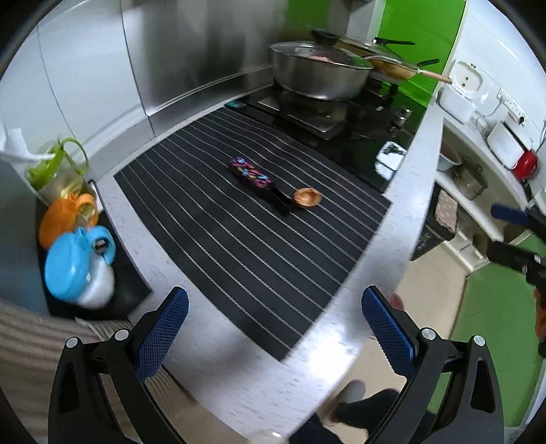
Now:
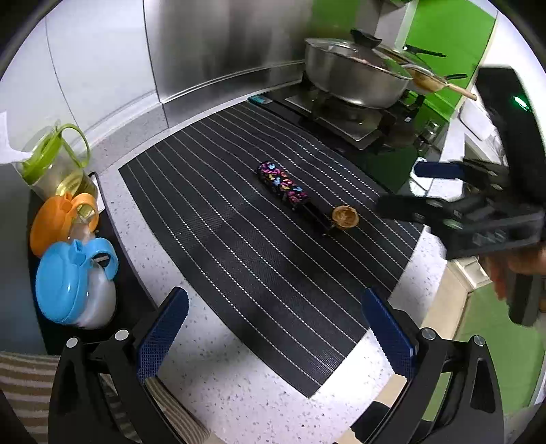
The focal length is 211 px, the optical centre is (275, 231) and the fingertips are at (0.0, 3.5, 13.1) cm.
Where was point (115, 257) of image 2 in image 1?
[113, 243]
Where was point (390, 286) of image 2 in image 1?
[355, 257]
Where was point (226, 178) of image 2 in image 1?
[204, 174]
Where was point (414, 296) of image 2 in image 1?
[383, 266]
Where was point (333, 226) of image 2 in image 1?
[295, 205]
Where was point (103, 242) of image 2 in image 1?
[103, 229]
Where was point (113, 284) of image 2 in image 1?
[111, 269]
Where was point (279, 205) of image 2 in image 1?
[249, 192]
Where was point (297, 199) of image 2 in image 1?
[262, 185]
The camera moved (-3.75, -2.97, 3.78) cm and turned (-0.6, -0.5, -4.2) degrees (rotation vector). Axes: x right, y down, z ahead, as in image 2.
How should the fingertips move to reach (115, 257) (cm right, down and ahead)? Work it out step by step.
Match in image 1: (113, 243)
Lens distortion: too large to triangulate
Depth by eye ≈ 17.1 cm
Right of the camera ≈ -16.5 cm
Down from the camera ≈ 2.6 cm
Offset = (right, down, depth) − fingertips = (-16.5, 2.6, 17.1) − (0.0, 3.5, 13.1) = (-16.5, -0.9, 4.0) cm
Would the fingertips close on that exact spot? no
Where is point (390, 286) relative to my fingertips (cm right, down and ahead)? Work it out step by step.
Match in image 1: (355, 257)
Lens distortion: too large to triangulate
Depth by eye ≈ 23.4 cm
Right of the camera ≈ 14.8 cm
Down from the camera ≈ 7.0 cm
Offset = (right, down, depth) − fingertips = (14.8, 7.0, 23.4) − (0.0, 3.5, 13.1) = (14.8, 3.5, 10.3) cm
Would the fingertips close on that exact spot? no
